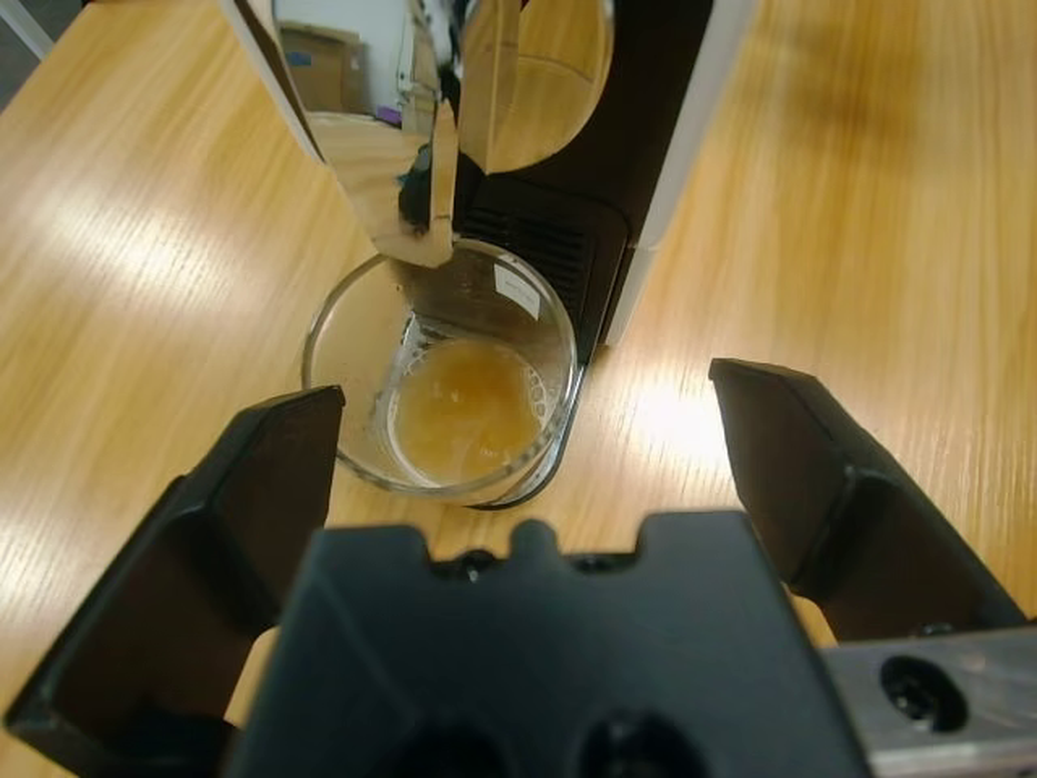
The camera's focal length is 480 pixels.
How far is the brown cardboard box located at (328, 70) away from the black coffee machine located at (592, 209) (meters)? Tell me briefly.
Around 0.068 metres.
